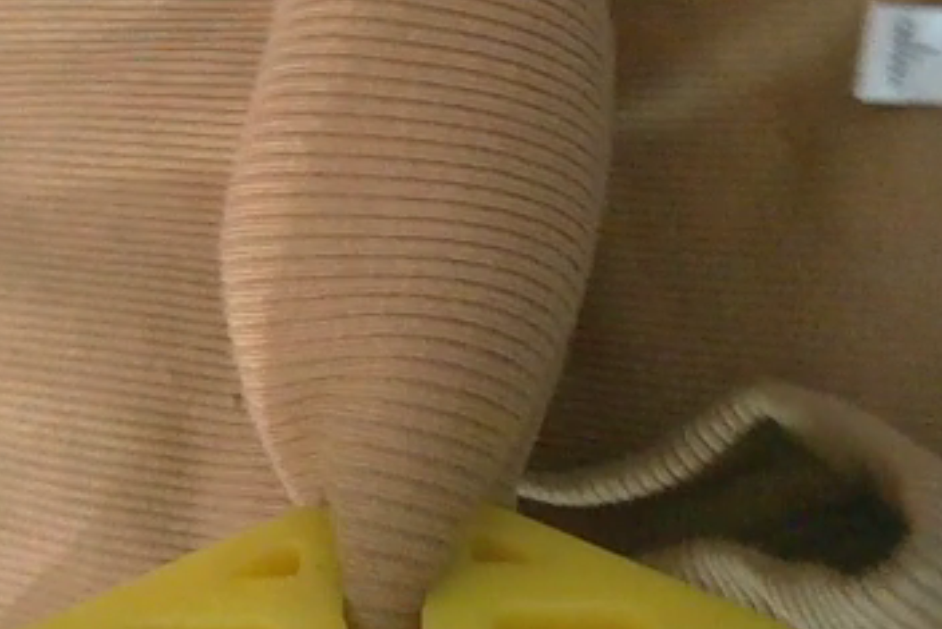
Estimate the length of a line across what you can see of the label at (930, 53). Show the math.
Actual span ≈ 1.2 cm
Edges: (927, 105), (933, 6)
Span in pixels = √((933 − 927)² + (105 − 6)²) = 99 px
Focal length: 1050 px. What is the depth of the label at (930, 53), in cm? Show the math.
Distance from the camera = focal length × actual span / span in pixels = 1050 × 1.2 / 99 = 12.7 cm
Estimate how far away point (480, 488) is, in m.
0.079
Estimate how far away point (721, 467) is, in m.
0.115
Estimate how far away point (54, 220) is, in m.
0.136
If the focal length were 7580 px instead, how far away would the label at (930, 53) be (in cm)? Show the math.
Distance from the camera = focal length × actual span / span in pixels = 7580 × 1.2 / 99 = 91.9 cm
